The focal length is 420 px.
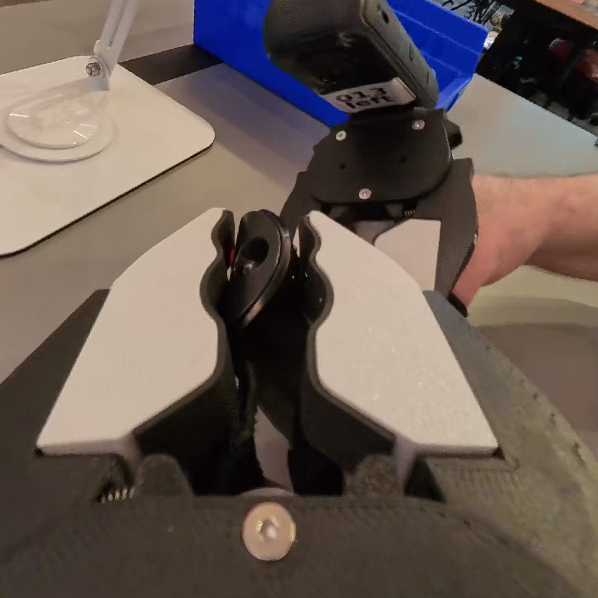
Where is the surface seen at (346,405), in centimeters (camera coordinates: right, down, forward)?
(0.7, 1.6, 7.1)

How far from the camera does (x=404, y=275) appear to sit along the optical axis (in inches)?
3.84

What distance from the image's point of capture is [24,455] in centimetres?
6.2

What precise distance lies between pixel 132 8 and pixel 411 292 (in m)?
0.326

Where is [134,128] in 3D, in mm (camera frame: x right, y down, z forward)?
(-141, -146, 328)

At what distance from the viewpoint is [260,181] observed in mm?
347

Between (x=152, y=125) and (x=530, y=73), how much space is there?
2.292 metres

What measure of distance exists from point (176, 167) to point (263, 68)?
0.184m

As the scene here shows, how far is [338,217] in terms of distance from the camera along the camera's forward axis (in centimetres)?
20.8

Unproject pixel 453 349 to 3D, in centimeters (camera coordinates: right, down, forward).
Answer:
(2.8, 0.8, 8.2)

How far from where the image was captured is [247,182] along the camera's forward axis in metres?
0.341

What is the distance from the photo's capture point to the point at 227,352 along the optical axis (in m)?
0.078

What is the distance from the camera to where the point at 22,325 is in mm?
218

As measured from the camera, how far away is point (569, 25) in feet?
4.594

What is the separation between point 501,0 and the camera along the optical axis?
1.448 m
